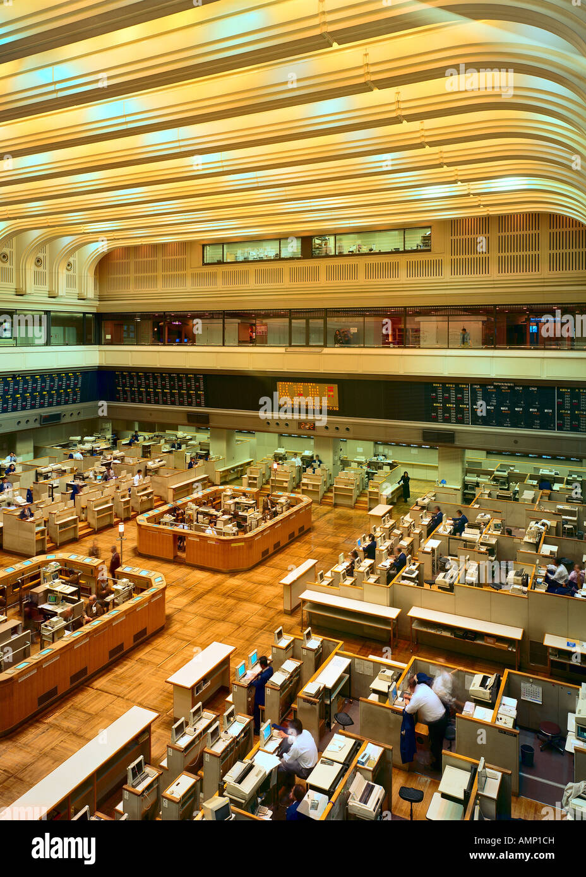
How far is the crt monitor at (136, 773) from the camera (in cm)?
564.5
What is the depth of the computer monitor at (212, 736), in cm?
624.6
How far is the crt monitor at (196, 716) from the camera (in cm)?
664.1
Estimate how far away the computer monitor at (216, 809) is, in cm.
472.7
